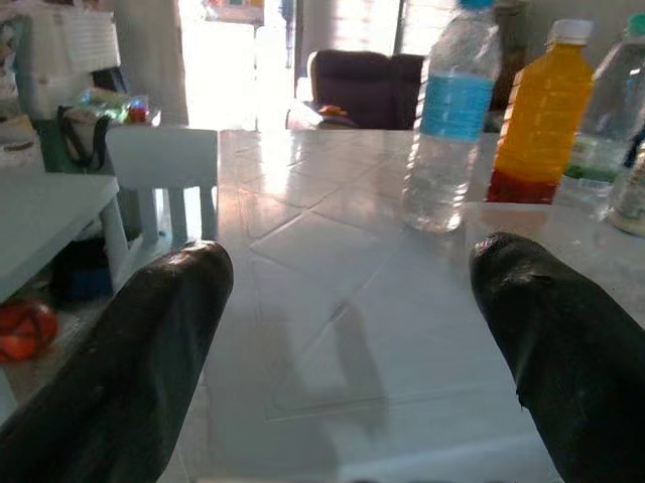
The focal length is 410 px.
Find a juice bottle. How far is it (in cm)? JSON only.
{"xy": [551, 90], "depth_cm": 36.2}
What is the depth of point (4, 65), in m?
1.219
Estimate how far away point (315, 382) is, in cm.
22.5
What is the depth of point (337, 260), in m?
0.354
